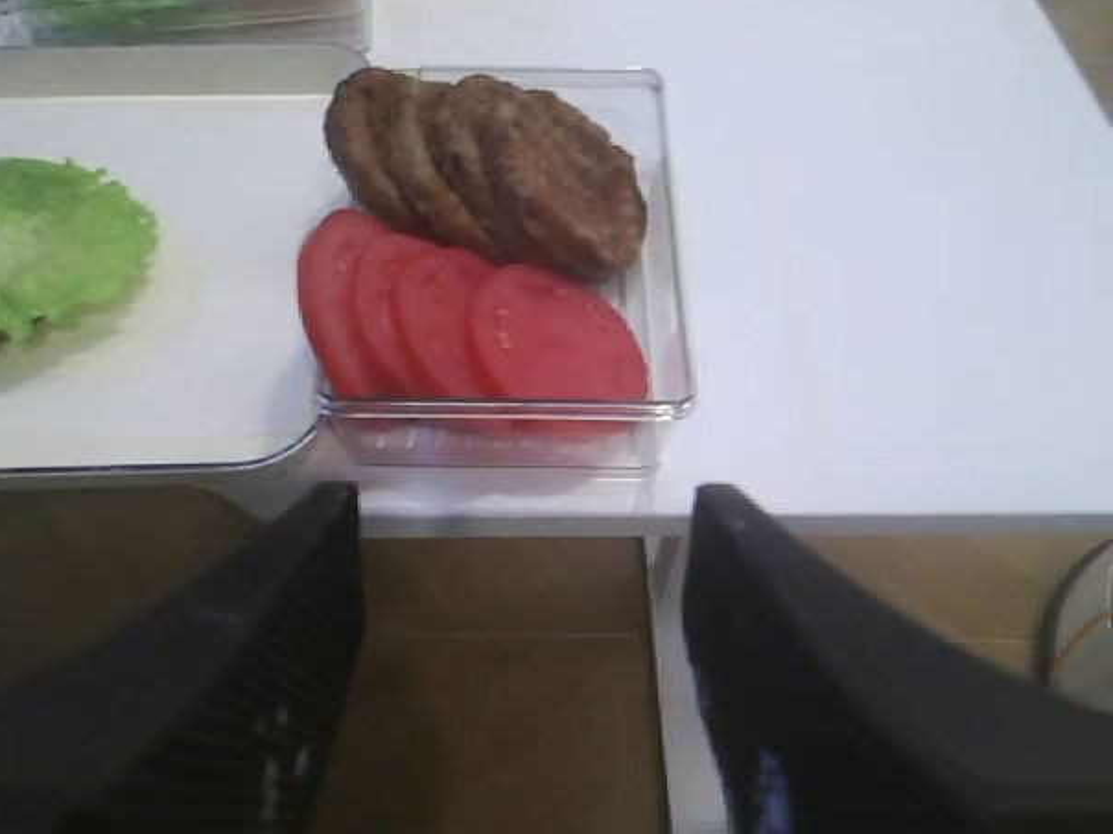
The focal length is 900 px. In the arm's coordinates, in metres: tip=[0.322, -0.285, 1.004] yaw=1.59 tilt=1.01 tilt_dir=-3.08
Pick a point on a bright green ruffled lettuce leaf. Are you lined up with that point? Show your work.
Bright green ruffled lettuce leaf: pixel (41, 240)
Spot straight below the gripper: (561, 812)
Offset right in the image ~ -0.220 m
Offset up in the image ~ 0.221 m
Image right, in the arm's axes = (cos(yaw), sin(yaw)) = (cos(1.59), sin(1.59)) = (-0.019, 1.000)
Image up, in the arm's axes = (-sin(yaw), cos(yaw)) = (-1.000, -0.019)
Move = offset right * image right + offset up * image up = -0.220 * (-0.019, 1.000) + 0.221 * (-1.000, -0.019) = (-0.217, -0.224) m
Goal = tip + move = (0.322, -0.285) + (-0.217, -0.224) = (0.105, -0.509) m
Distance to move = sqrt((-0.217)**2 + (-0.224)**2) = 0.312 m
Lined up (within 0.02 m)? 0.312 >= 0.02, so no
